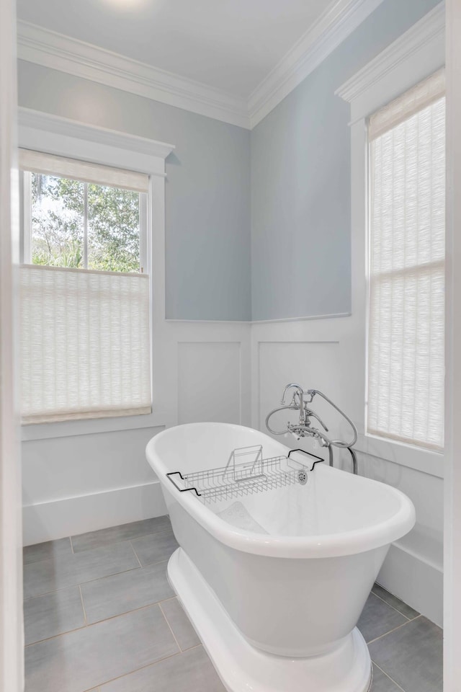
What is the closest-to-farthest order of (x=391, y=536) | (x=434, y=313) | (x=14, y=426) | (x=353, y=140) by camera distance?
(x=14, y=426) < (x=391, y=536) < (x=434, y=313) < (x=353, y=140)

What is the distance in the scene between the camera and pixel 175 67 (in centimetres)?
241

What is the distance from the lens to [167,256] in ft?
8.39

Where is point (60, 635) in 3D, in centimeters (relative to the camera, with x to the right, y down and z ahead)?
(-67, 115, 147)

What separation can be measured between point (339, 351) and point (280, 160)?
4.62 feet

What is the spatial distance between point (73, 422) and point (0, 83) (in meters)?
2.12

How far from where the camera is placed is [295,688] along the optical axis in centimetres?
117

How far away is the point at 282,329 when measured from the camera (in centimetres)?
250

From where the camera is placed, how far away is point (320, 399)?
2.13 metres

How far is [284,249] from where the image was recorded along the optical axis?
250 centimetres

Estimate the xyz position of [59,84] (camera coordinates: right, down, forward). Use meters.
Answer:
(-1.02, -1.56, 2.22)

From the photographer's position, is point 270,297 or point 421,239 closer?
point 421,239

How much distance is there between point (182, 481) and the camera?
1591mm

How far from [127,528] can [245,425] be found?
1079 millimetres

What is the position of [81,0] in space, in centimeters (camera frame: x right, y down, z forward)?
(-78, -180, 193)

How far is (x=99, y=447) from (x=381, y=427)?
1692 mm

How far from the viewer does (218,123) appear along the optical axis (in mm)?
2736

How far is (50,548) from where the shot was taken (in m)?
2.11

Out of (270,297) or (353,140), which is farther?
(270,297)

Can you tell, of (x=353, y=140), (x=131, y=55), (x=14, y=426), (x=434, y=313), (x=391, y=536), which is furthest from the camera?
(x=131, y=55)

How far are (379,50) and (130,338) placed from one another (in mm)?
2043

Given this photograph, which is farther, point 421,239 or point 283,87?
point 283,87

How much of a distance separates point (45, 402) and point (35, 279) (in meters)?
0.73
